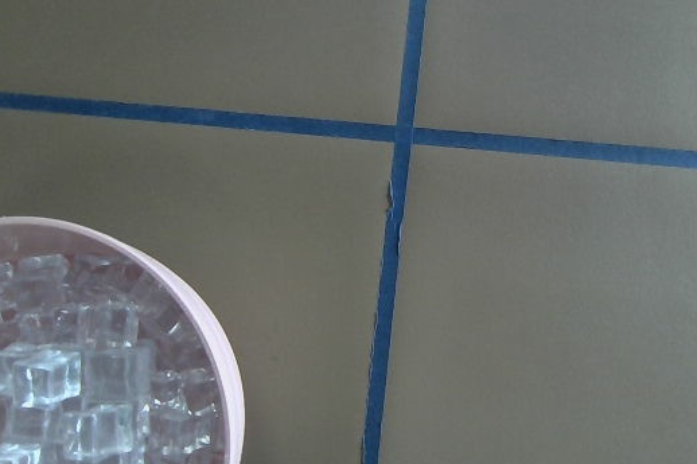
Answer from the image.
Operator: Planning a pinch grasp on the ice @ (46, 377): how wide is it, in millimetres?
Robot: 32mm
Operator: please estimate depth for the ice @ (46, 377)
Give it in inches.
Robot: 12.2in
